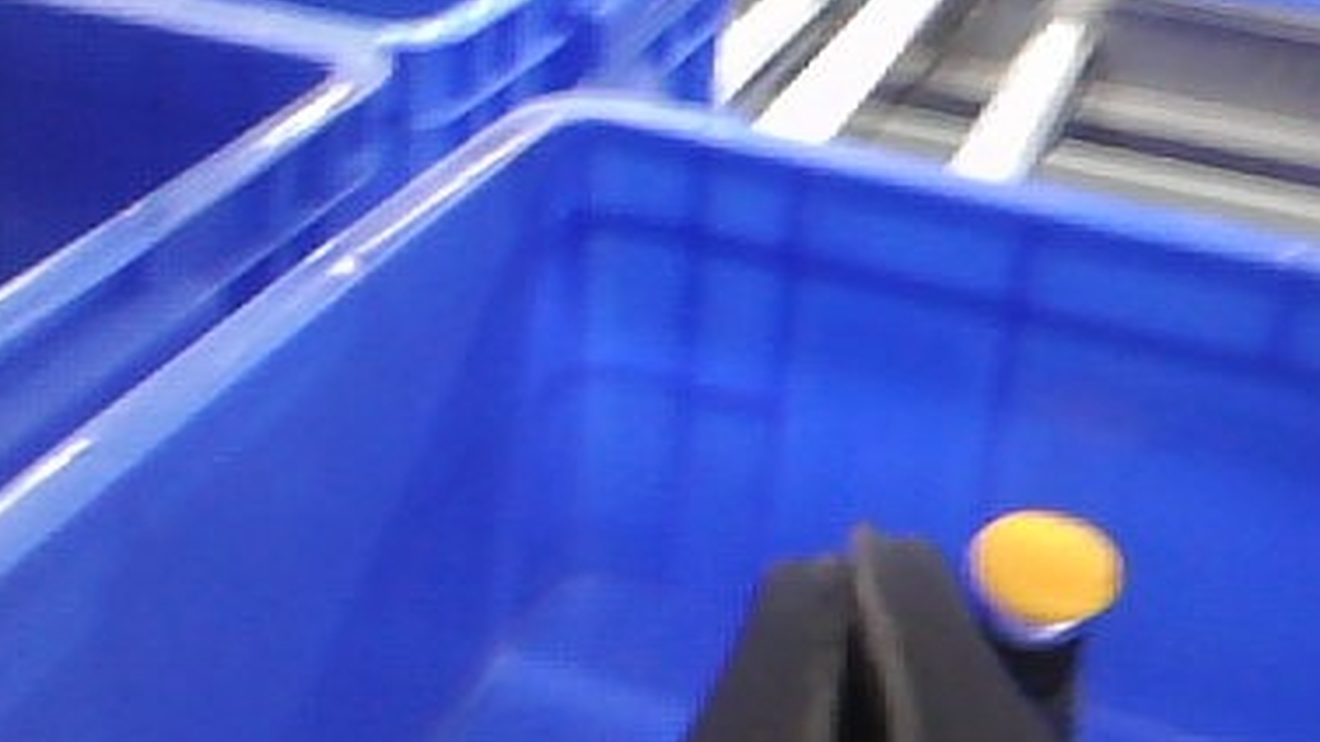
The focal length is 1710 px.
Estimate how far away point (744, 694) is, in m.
0.09
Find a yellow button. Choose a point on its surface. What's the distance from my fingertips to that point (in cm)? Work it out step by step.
Where the fingertips would meet: pixel (854, 678), depth ≈ 11.7 cm
Yellow button: pixel (1045, 565), depth ≈ 42.5 cm
Ahead = object depth - fingertip depth = 42.5 - 11.7 = 30.8 cm
Right of the fingertips ≈ 4.9 cm
Down from the fingertips ≈ 5.5 cm
Total distance = sqrt(ahead^2 + right^2 + down^2) = sqrt(30.8^2 + 4.9^2 + 5.5^2) = 31.7 cm
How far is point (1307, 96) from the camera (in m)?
1.01
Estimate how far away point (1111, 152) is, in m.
1.03
